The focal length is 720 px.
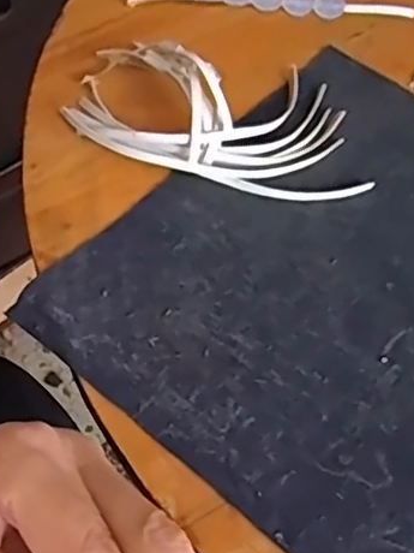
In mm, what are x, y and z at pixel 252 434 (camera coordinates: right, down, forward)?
(25, 89, 399)

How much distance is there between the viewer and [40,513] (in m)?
0.169

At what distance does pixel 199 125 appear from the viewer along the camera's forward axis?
19.60 inches

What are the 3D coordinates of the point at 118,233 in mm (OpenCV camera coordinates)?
(-59, -27, 480)

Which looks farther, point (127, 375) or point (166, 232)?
point (166, 232)

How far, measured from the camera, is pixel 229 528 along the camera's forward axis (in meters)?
0.365

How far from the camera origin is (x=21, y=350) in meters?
1.202

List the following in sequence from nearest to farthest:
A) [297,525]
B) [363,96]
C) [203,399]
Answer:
1. [297,525]
2. [203,399]
3. [363,96]

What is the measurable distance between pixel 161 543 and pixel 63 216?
1.126 ft

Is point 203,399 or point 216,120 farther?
point 216,120

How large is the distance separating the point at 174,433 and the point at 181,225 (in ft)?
0.491

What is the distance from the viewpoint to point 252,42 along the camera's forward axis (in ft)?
1.971

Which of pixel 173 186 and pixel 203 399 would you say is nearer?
pixel 203 399

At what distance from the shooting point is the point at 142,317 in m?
0.442

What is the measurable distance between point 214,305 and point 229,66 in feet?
0.712

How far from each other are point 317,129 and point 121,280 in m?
0.191

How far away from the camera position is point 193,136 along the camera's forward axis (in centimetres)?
49.7

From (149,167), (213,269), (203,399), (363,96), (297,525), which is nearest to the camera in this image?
(297,525)

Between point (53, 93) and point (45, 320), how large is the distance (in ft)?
0.662

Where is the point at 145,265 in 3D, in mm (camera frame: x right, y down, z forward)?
(-40, -6, 466)

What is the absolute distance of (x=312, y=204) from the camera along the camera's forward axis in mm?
508

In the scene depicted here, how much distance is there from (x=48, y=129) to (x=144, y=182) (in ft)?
0.283

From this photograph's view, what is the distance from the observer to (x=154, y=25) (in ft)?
1.993
